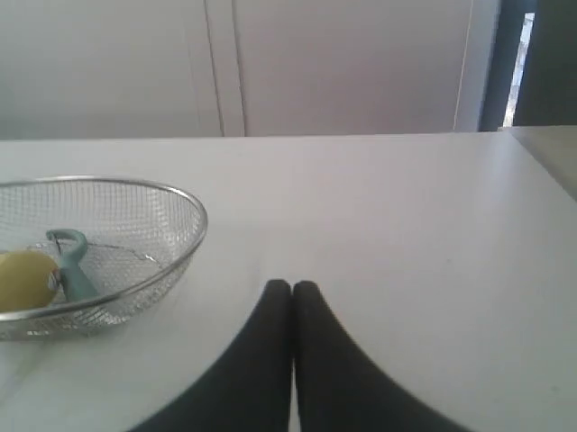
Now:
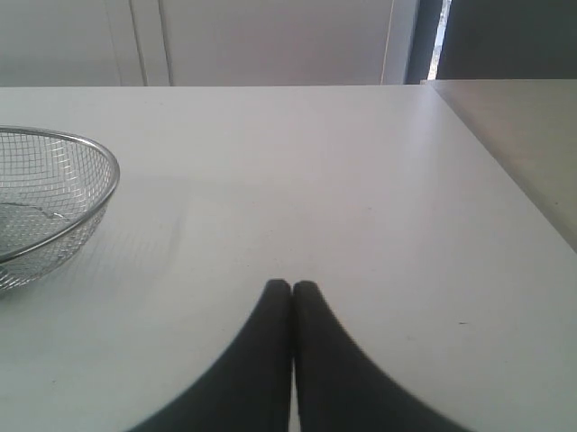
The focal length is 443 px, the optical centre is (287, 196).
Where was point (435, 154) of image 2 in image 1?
[516, 204]
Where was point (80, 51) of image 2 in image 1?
[167, 105]
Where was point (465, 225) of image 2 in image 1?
[555, 281]
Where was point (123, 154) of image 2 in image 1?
[206, 201]
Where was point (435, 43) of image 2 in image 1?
[511, 88]
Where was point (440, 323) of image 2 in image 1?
[531, 387]
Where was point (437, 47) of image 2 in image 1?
[513, 92]
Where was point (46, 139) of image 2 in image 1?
[142, 188]
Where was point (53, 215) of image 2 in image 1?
[145, 257]
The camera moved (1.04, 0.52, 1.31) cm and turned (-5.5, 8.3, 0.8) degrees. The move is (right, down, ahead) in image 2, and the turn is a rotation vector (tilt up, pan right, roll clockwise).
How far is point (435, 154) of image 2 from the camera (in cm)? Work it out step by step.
In image 1: (516, 204)
Lens distortion: small
With the camera's turn undone = (516, 204) rotated by (5.5, -8.3, -0.8) degrees = (440, 160)
Parallax in y = 160 - 154 = 6 px, too small to triangulate
Depth ≈ 54.2 cm
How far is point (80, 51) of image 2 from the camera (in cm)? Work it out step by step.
In image 1: (167, 105)
Lens distortion: small
With the camera's turn undone = (167, 105) rotated by (5.5, -8.3, -0.8) degrees = (89, 56)
Parallax in x = 89 - 80 = 9 px, too small to triangulate
Depth ≈ 105.9 cm
